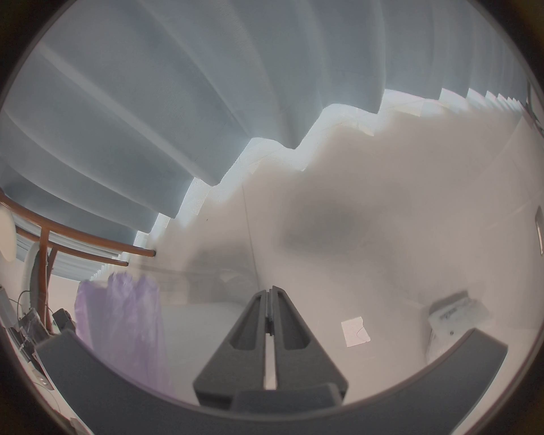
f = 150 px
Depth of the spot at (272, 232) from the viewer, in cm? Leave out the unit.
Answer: 27.4
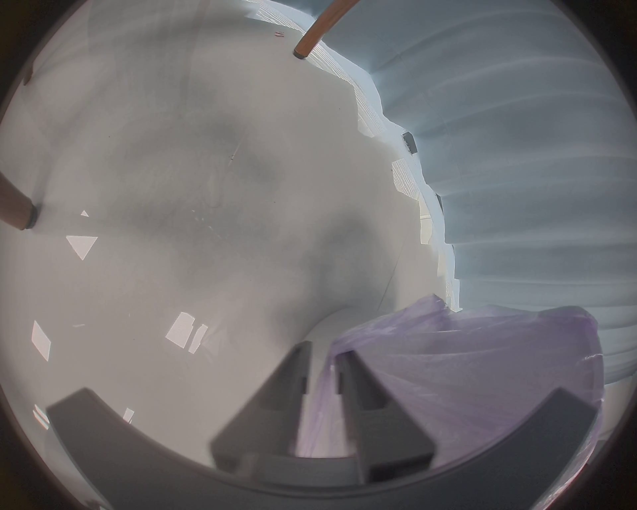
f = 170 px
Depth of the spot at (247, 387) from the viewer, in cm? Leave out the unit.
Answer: 14.4
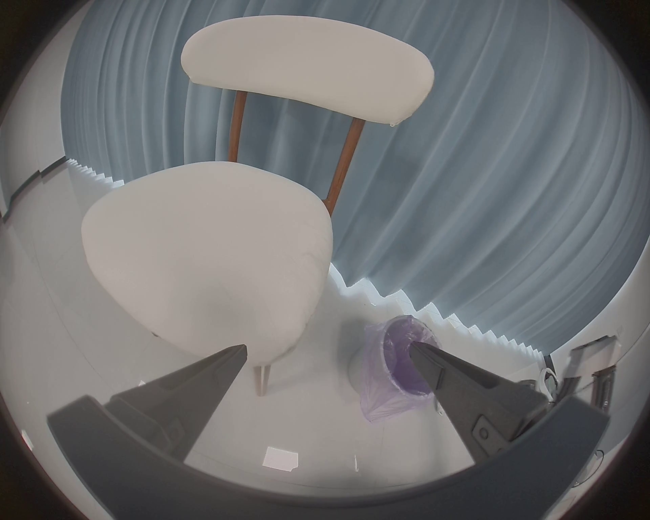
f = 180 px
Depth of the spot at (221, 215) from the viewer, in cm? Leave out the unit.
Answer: 21.7
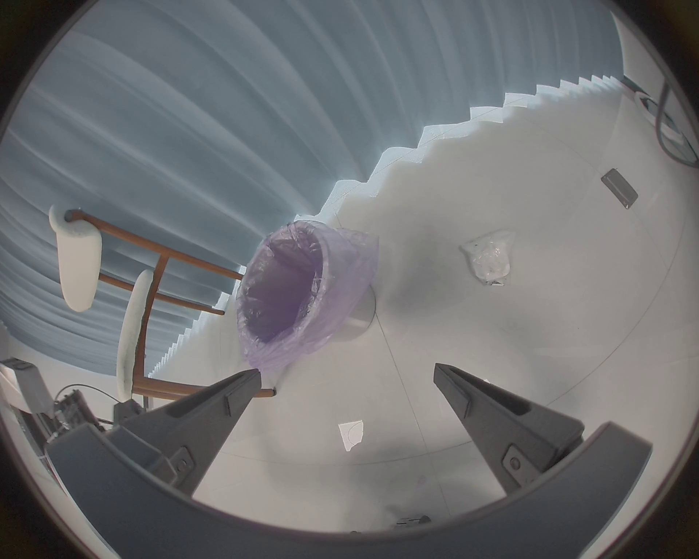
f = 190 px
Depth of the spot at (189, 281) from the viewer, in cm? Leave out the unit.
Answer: 69.3
